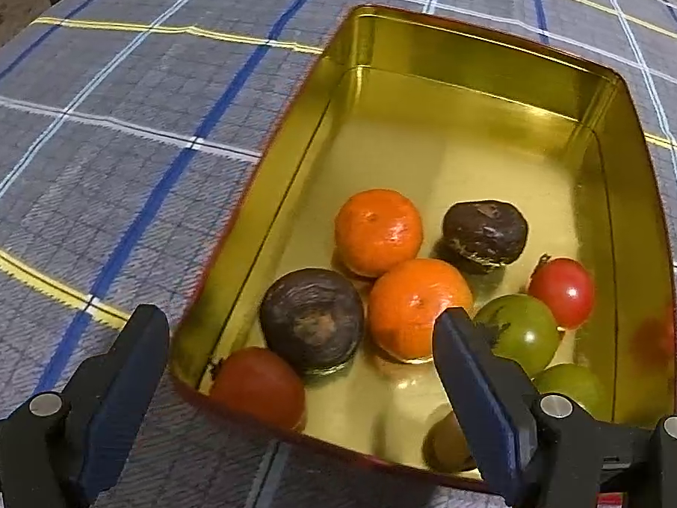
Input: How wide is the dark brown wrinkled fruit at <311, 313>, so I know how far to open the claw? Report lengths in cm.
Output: Approximately 3.8 cm
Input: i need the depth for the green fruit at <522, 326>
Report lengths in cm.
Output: Approximately 14.6 cm
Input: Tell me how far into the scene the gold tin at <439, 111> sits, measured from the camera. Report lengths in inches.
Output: Approximately 10.5 in
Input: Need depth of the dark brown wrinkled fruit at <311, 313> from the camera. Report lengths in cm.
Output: Approximately 16.1 cm
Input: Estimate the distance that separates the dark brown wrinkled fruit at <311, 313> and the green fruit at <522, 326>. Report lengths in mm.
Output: Approximately 78 mm
